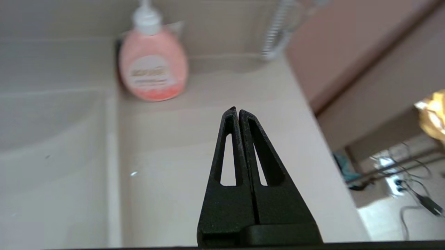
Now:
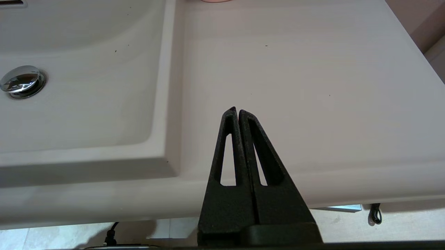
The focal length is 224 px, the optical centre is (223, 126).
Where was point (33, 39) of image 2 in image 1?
out of view
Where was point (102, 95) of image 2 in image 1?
[36, 221]
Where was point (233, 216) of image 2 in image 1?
on the gripper
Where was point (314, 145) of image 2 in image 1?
out of view
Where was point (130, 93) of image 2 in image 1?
[72, 218]
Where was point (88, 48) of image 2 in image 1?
[9, 153]
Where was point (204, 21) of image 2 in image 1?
[147, 126]
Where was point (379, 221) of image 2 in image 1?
hidden
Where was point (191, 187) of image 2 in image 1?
out of view
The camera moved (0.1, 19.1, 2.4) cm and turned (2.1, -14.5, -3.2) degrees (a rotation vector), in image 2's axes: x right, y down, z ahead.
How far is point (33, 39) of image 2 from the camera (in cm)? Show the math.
In image 1: out of view, so can't triangulate
Estimated depth ≈ 41.3 cm
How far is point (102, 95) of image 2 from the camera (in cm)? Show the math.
In image 1: (36, 221)
Lens distortion: small
Without the rotation = (36, 221) rotated by (-2.1, 14.5, 3.2) degrees = (111, 208)
Disparity in y = 208 - 95 = 113 px
Pixels from centre = 208 - 126 = 82 px
Depth = (focal length * move down - pixels from centre * move ahead) / disparity = (224 * 19.1 - 82 * 2.4) / 113 = (4278.4 - 196.8) / 113 = 4081.6 / 113 = 36.1 cm
